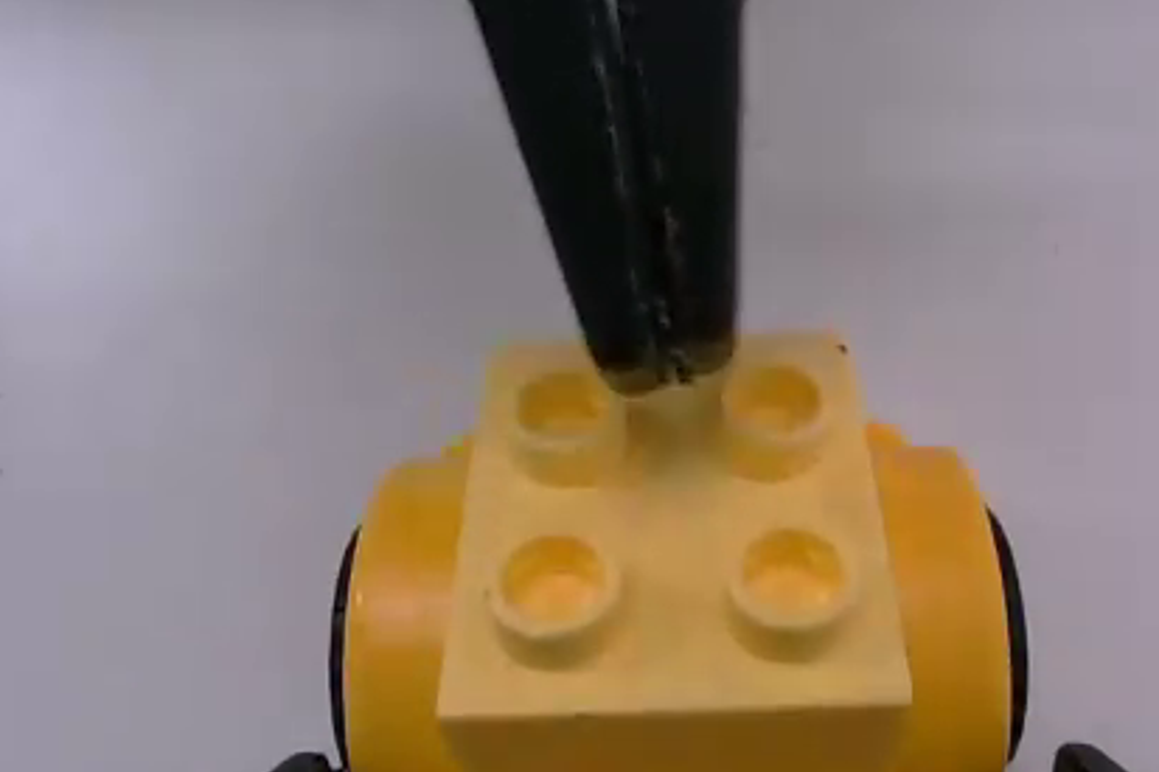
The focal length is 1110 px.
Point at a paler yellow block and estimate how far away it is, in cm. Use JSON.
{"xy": [674, 697], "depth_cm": 7.7}
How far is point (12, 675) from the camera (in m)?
0.123
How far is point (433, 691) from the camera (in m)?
0.092
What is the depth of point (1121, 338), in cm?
15.3
